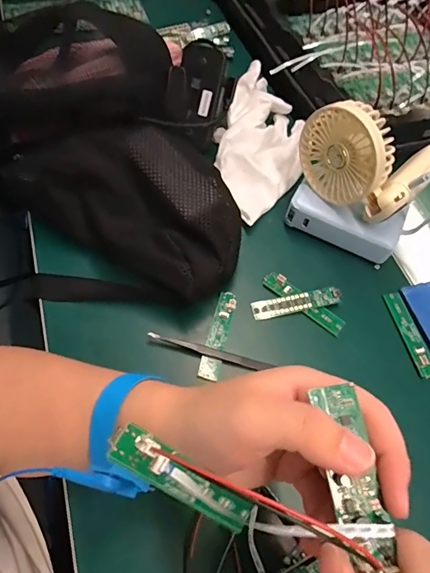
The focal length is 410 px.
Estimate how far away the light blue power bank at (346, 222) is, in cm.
41.6
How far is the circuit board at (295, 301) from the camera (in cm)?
38.3
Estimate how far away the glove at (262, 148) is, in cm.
46.0
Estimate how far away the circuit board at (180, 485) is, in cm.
18.9
